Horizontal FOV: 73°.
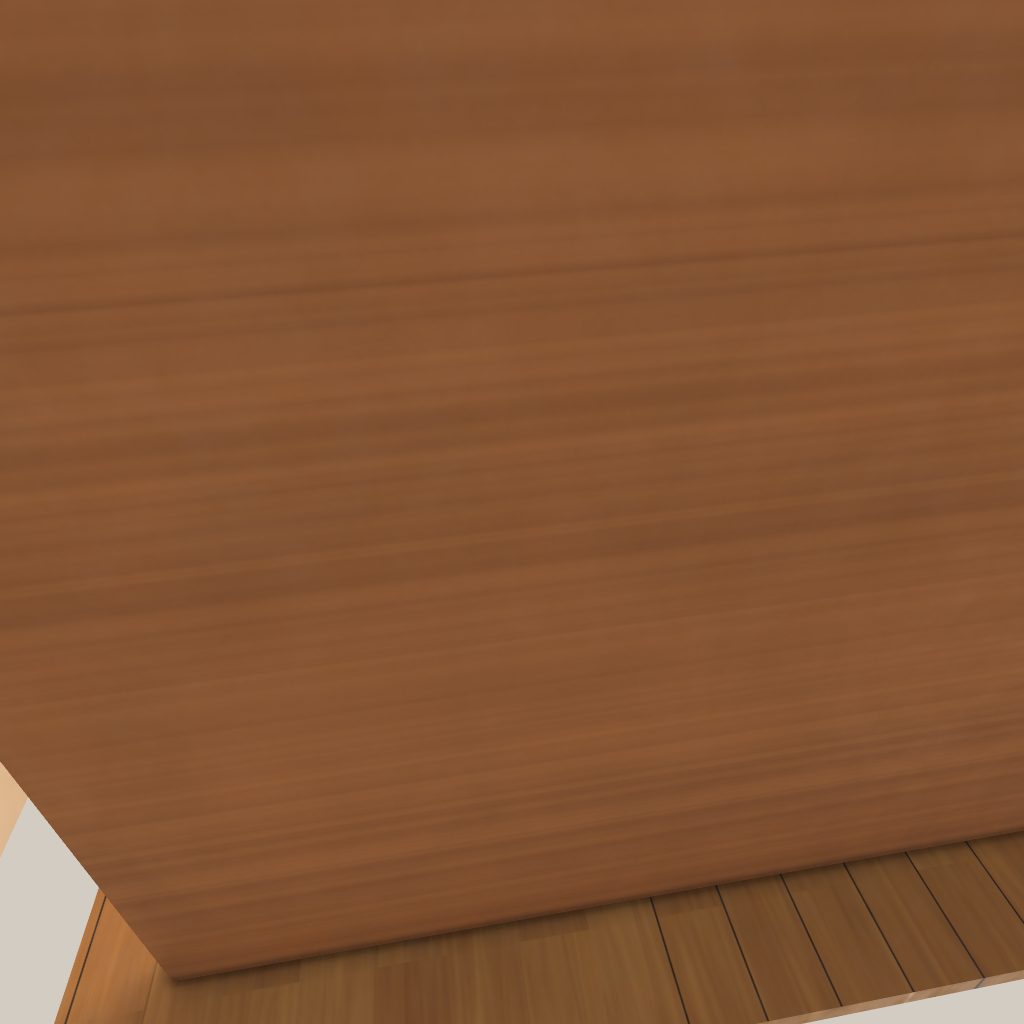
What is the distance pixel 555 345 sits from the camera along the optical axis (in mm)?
676

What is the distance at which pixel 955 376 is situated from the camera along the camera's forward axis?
77.0 centimetres

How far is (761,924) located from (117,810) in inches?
46.67

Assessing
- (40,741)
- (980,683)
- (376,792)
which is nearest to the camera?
(40,741)

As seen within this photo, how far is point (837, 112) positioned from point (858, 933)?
1.44 meters

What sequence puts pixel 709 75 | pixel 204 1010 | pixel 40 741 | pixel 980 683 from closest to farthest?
pixel 709 75 → pixel 40 741 → pixel 980 683 → pixel 204 1010

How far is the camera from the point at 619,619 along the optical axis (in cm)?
91.5

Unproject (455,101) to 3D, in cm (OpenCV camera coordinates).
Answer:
(-4.5, -32.6, 54.4)

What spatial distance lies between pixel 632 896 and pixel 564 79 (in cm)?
141.8

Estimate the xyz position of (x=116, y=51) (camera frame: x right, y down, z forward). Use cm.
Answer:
(-28.5, -33.2, 49.4)

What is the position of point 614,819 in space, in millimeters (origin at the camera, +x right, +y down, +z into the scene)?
(180, 541, 1206)

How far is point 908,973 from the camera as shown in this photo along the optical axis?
50.23 inches

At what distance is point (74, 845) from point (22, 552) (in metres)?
0.56

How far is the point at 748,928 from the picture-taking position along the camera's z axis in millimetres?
1347

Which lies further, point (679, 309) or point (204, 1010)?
point (204, 1010)

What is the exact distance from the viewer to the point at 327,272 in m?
0.60

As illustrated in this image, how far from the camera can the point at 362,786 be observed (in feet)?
3.41

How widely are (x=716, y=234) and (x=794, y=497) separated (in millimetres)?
349

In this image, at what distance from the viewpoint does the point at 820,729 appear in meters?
1.14

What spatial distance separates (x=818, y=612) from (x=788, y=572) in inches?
4.16

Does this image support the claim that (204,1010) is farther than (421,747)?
Yes

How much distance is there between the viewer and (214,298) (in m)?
0.60

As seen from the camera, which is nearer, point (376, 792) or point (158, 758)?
point (158, 758)
